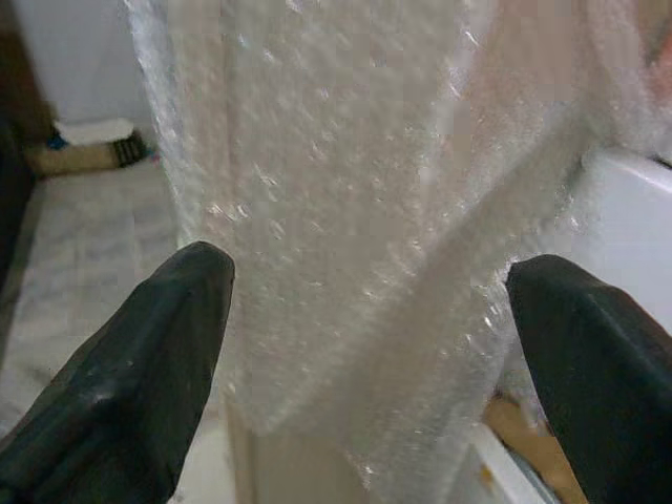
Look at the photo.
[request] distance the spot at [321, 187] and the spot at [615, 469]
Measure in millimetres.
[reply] I'd say 127 mm.
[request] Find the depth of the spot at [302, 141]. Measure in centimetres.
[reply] Approximately 15.6 cm.
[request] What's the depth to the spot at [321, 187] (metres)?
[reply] Close to 0.168 m.
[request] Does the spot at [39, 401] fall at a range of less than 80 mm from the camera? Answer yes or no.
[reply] yes
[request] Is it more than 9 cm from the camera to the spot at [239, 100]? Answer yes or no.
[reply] yes
